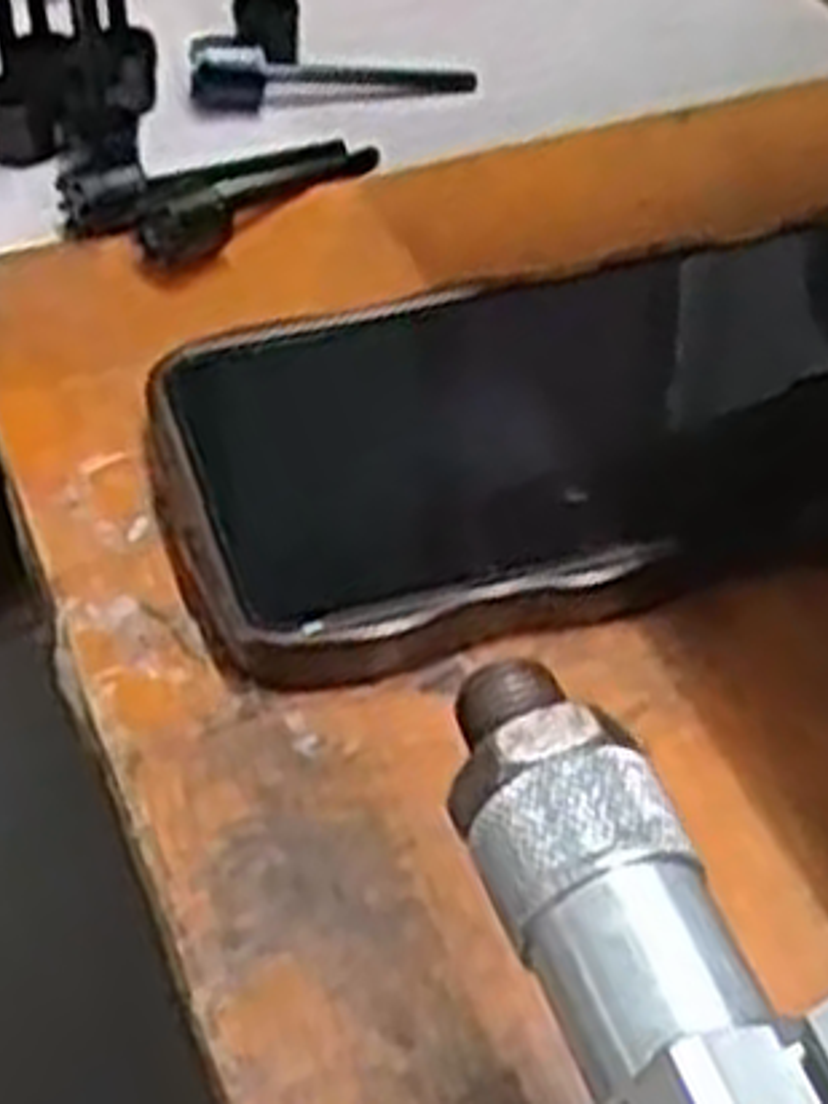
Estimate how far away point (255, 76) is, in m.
0.451
